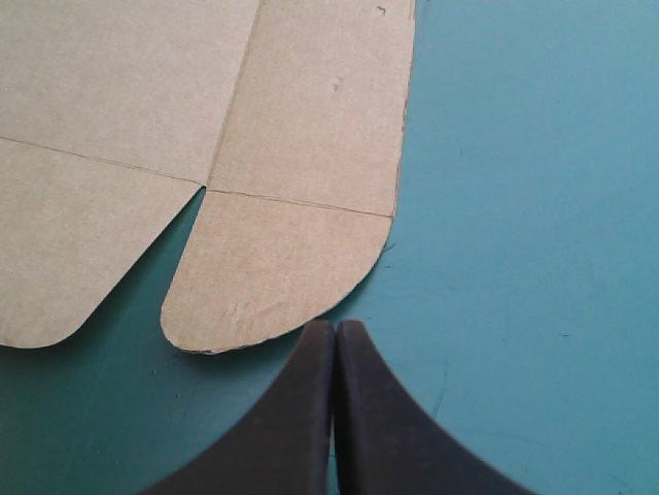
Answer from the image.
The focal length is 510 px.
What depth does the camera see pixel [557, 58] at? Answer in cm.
31.5 centimeters
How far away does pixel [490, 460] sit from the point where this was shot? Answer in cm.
20.6 centimeters
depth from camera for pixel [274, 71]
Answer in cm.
29.7 centimeters
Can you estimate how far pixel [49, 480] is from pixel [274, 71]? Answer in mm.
225 millimeters
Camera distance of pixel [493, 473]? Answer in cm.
6.4 centimeters
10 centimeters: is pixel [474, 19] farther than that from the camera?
yes
